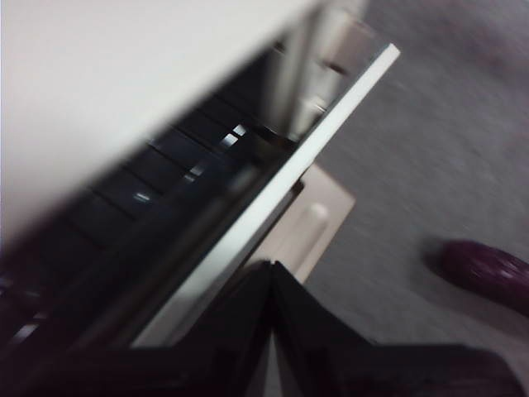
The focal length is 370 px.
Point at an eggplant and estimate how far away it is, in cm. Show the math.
Position in the image: (488, 268)
Edge pixels: (480, 294), (499, 250)
Size in pixels = sqrt((499 - 480)**2 + (294 - 250)**2) = 48 px
True size ~ 4.2 cm
Depth = focal length * true size / size in pixels = 370 * 4.2 / 48 = 32.4 cm
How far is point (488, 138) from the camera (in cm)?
42.3
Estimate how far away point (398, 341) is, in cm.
30.3
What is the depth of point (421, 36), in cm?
50.2
